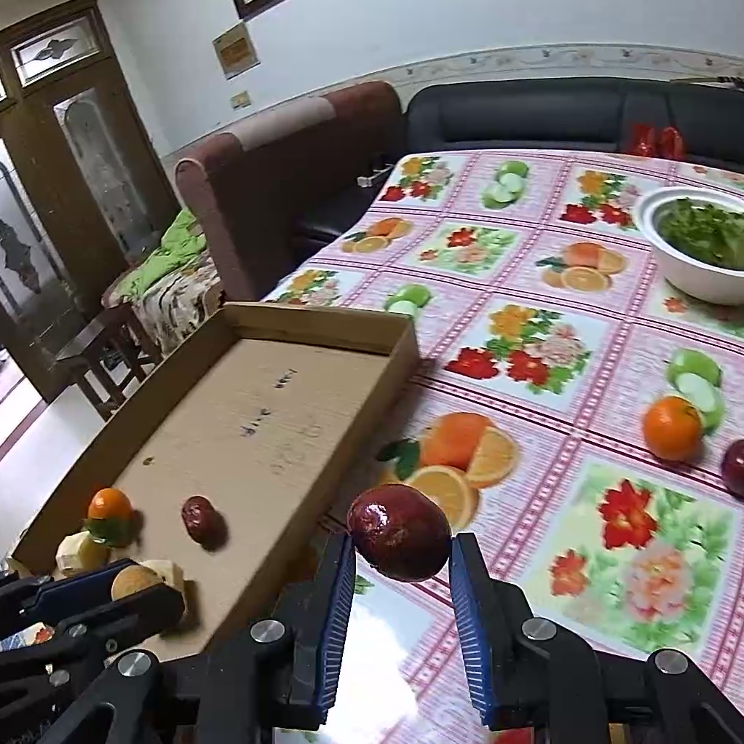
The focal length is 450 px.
**Question:** With the gripper opened to 5 cm, will the dark red fruit fit between the fingers?
**Answer:** Yes

